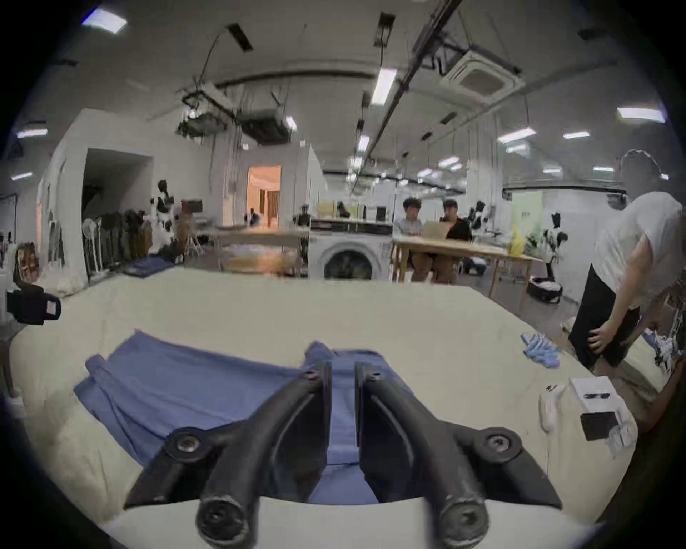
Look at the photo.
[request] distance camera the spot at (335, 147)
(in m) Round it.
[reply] ~7.66 m
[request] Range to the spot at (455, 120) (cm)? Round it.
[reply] ~550 cm
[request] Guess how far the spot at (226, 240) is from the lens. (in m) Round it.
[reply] ~1.44 m
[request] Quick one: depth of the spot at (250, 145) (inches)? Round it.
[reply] ~204 in
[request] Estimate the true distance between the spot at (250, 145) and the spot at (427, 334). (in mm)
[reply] ~7061 mm
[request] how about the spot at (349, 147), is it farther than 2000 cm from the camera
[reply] nope
